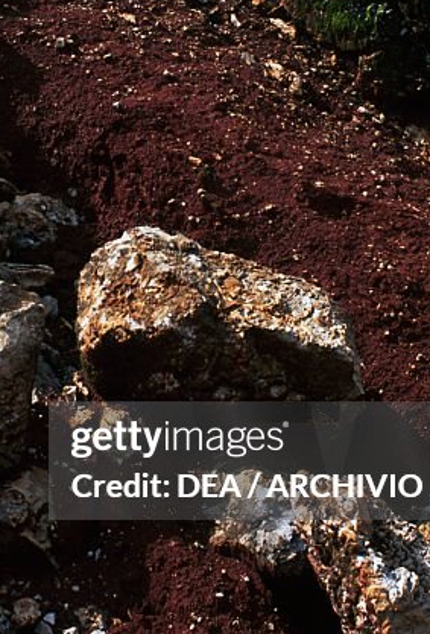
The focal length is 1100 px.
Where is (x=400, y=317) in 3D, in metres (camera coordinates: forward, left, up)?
(5.90, -0.98, 0.01)

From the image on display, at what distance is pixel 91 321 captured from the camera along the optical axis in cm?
484

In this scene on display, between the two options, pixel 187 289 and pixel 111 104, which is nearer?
pixel 187 289

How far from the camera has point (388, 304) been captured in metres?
5.94

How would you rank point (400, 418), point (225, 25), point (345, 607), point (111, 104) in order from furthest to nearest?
1. point (225, 25)
2. point (111, 104)
3. point (400, 418)
4. point (345, 607)

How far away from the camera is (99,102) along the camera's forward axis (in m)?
6.51

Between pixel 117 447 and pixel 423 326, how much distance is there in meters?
1.96

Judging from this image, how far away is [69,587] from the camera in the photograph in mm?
4459

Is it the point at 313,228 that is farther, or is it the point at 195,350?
the point at 313,228

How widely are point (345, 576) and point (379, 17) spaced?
444 cm

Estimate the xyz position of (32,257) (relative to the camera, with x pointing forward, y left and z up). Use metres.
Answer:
(5.70, 0.96, 0.31)

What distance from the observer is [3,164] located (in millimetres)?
6253

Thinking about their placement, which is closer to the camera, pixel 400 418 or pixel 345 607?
pixel 345 607

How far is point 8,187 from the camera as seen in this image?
6.05 metres

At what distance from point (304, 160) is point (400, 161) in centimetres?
83

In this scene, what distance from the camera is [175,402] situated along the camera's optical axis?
4842 mm

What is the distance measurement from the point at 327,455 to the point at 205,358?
67 cm

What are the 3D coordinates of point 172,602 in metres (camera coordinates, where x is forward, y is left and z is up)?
(4.45, 0.17, -1.11)

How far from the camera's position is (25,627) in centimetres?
429

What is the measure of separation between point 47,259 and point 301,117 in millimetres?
2185

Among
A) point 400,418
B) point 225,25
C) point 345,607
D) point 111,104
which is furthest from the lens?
point 225,25

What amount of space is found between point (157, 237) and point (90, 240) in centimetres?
101

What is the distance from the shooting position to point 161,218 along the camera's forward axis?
19.9 feet
